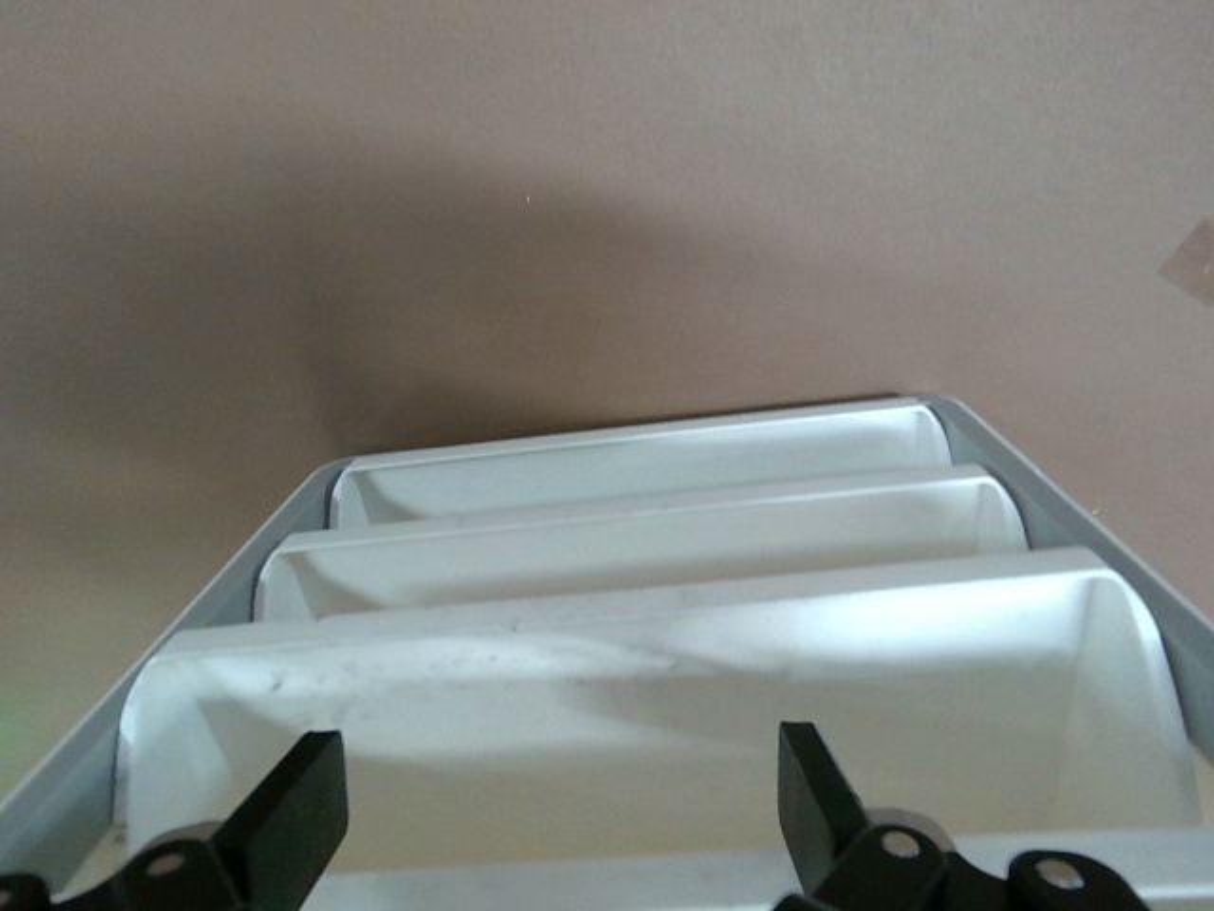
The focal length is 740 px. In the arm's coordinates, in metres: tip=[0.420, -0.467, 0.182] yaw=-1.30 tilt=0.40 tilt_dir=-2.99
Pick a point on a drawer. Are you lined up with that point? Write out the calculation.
Drawer: at (647, 655)
Going straight down, the gripper lands at: (578, 647)
Gap right in the picture ~ 0.018 m
Gap up in the picture ~ -0.002 m
Picture right, in the arm's axes = (cos(yaw), sin(yaw)) = (cos(-1.30), sin(-1.30)) = (0.267, -0.964)
Picture up, in the arm's axes = (-sin(yaw), cos(yaw)) = (0.964, 0.267)
Move = gap right * picture right + gap up * picture up = 0.018 * (0.267, -0.964) + (-0.002) * (0.964, 0.267) = (0.003, -0.018) m
New position = tip + move = (0.420, -0.467) + (0.003, -0.018) = (0.423, -0.485) m
Distance to move = sqrt(0.003**2 + (-0.018)**2) = 0.018 m
Lined up (within 0.02 m)? 0.018 < 0.02, so yes
